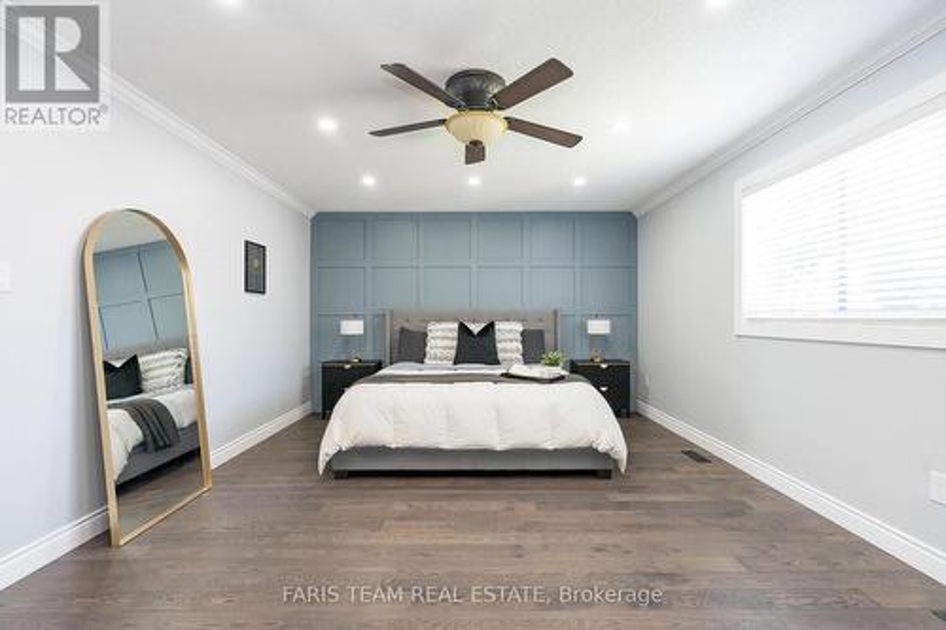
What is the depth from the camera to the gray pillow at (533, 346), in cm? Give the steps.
Opposite edges: (533, 328), (533, 363)
Actual size parallel to the image plane ≈ 39.8 cm
Size in pixels = 363 - 328 = 35 px
Focal length ≈ 440 px
Depth = focal length × actual size / size in pixels = 440 × 39.8 / 35 = 500.3 cm
